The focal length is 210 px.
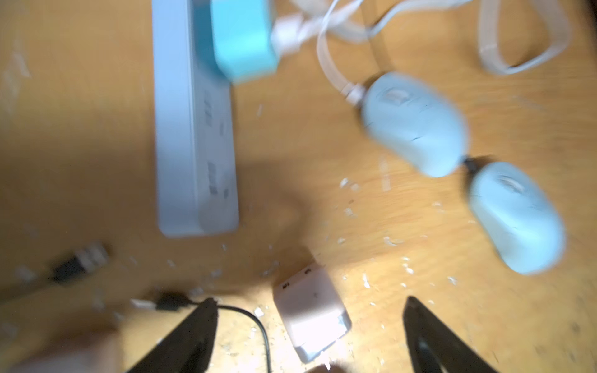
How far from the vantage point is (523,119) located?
236mm

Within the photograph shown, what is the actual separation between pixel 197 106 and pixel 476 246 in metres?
0.255

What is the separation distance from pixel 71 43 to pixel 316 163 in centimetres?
18.5

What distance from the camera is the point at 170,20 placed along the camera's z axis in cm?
11.3

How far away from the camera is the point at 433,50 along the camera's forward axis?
21.6cm

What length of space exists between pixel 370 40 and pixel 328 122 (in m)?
0.091

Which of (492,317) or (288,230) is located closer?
(288,230)

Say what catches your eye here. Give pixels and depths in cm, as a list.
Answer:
- loose pale pink charger block [310, 310]: 13.3 cm

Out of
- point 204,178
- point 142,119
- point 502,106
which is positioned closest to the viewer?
point 204,178

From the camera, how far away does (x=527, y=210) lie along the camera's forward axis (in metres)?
0.178

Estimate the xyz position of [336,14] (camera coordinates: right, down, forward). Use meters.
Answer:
(0.027, -0.149, 0.191)

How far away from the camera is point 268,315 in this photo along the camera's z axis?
0.150 meters

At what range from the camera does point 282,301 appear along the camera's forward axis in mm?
138

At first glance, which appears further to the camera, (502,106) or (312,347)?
(502,106)

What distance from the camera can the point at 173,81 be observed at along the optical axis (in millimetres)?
110

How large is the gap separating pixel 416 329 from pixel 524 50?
34.4cm

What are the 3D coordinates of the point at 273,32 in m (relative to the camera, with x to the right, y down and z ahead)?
(-0.017, -0.078, 0.112)

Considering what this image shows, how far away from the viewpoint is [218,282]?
14.5 centimetres
